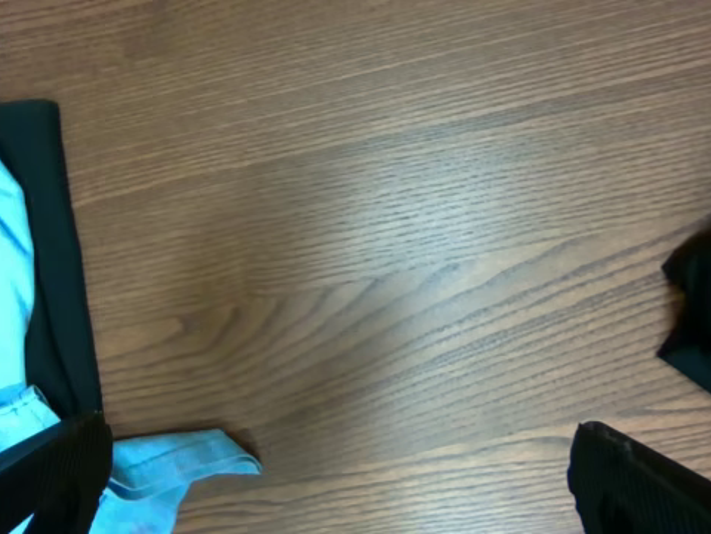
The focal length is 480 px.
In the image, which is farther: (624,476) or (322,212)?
(322,212)

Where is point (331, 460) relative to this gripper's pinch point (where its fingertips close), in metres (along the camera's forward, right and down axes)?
(0.225, -0.013, 0.095)

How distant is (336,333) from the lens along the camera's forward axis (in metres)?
0.320

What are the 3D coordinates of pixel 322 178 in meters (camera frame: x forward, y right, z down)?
(0.320, -0.022, -0.058)

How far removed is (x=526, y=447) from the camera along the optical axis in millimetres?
322

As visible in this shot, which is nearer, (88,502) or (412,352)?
(88,502)

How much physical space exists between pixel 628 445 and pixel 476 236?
0.248 meters

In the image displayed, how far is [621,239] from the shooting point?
12.68 inches

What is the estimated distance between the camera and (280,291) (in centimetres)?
32.0

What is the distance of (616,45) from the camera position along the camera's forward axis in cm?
32.1

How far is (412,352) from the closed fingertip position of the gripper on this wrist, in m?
0.230

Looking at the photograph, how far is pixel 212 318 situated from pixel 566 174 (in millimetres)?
254

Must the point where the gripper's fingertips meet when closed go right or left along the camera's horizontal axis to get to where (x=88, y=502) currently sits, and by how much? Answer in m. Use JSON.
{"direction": "left", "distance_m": 0.046}

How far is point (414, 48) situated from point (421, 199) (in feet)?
0.330

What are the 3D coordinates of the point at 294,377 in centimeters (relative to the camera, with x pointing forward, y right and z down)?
(32.0, -4.1, 7.3)

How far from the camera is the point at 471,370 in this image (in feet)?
1.054

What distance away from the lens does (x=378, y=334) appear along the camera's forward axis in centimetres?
32.0

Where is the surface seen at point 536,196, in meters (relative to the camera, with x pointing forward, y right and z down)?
(0.321, 0.120, -0.047)

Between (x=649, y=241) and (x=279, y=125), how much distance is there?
258mm

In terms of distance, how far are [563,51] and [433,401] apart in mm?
248

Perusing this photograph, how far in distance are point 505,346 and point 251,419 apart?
176mm

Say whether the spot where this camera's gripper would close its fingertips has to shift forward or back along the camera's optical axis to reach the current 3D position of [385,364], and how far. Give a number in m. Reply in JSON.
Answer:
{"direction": "forward", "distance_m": 0.226}

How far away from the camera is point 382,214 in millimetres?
320

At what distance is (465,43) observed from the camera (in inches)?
12.61

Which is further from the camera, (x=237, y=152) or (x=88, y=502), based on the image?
(x=237, y=152)
